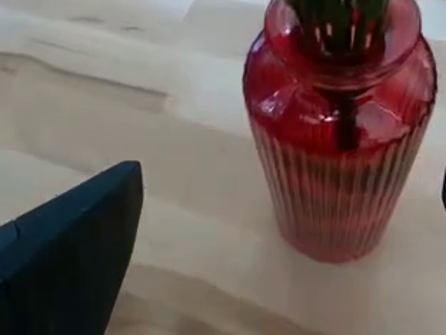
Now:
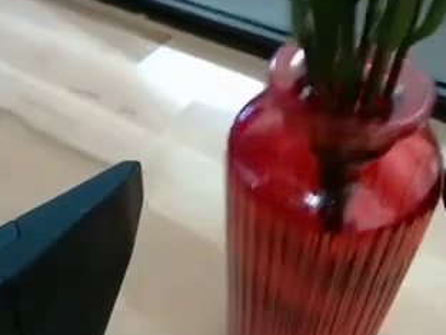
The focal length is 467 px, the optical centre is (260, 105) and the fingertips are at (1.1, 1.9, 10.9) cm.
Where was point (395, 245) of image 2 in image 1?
[402, 150]
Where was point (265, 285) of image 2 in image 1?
[299, 190]
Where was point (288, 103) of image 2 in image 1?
[287, 58]
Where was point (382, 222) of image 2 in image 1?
[388, 137]
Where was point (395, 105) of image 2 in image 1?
[386, 42]
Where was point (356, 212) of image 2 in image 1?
[367, 133]
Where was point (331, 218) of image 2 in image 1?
[344, 142]
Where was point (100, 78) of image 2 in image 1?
[97, 0]
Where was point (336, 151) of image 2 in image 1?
[338, 92]
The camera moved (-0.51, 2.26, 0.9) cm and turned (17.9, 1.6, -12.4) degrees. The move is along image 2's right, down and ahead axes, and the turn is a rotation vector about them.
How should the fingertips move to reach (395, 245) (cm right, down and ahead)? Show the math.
Same point in image 1: (402, 150)
Lens distortion: small
Corrected for the turn = (402, 150) rotated by (-17.9, -1.6, 12.4) degrees = (370, 337)
Disparity in y = 337 - 245 = 92 px
Pixels from centre = 337 - 105 = 232 px
Depth = (focal length × move down - pixels from centre × move ahead) / disparity = (467 × 2.26 - 232 × 0.9) / 92 = (1055.42 - 208.8) / 92 = 846.62 / 92 = 9.2 cm
Right of the camera = (x - centre x) × depth / focal length = (395 - 260) × 9.2 / 467 = 2.7 cm
Down from the camera = (y - centre y) × depth / focal length = (245 - 105) × 9.2 / 467 = 2.8 cm
From the fingertips = (right, down, depth) - fingertips = (2.7, 2.8, 9.2) - (1.1, 1.9, 10.9) = (1.6, 0.9, -1.7) cm
Between the fingers? yes
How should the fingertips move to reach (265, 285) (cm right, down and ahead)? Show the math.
Same point in image 1: (299, 190)
Lens distortion: small
Corrected for the turn = (299, 190) rotated by (-17.9, -1.6, 12.4) degrees = (251, 360)
Disparity in y = 360 - 285 = 75 px
Pixels from centre = 360 - 105 = 255 px
Depth = (focal length × move down - pixels from centre × move ahead) / disparity = (467 × 2.26 - 255 × 0.9) / 75 = (1055.42 - 229.5) / 75 = 825.92 / 75 = 11.0 cm
Right of the camera = (x - centre x) × depth / focal length = (265 - 260) × 11.0 / 467 = 0.1 cm
Down from the camera = (y - centre y) × depth / focal length = (285 - 105) × 11.0 / 467 = 4.2 cm
From the fingertips = (right, down, depth) - fingertips = (0.1, 4.2, 11.0) - (1.1, 1.9, 10.9) = (-1.0, 2.3, 0.1) cm
Between the fingers? no
